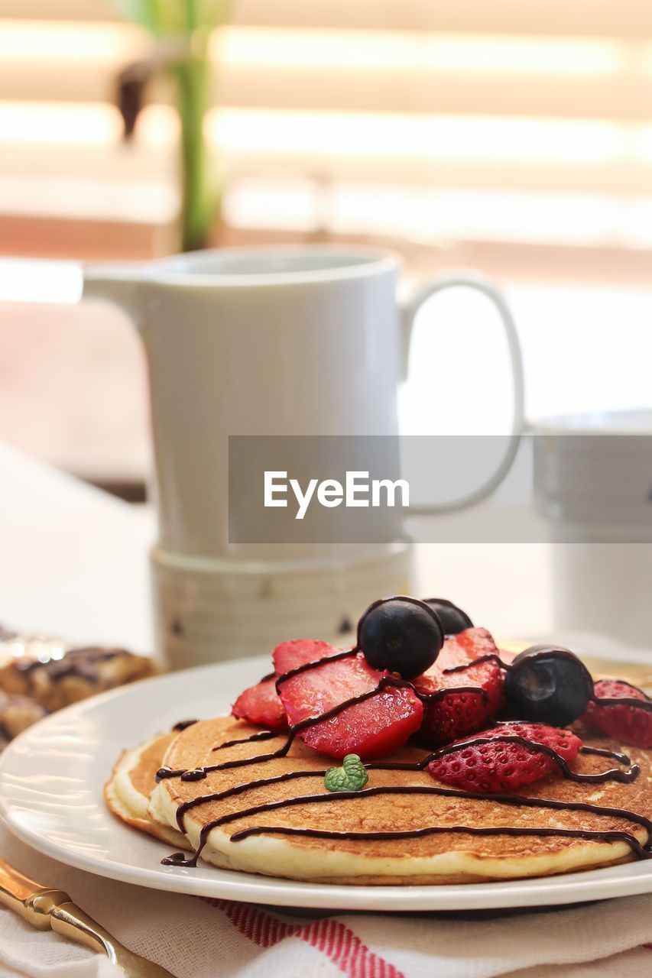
- larger of pair the pitcher handle at (515, 369) and the red strawberry at (504, 758): The pitcher handle.
- range the blueberry at (547, 685) to the pancake at (140, 789): 9.6 cm.
- width (the pitcher handle at (515, 369)): 3.5 cm.
- the blueberry at (547, 685) grip opening: 1.8 cm.
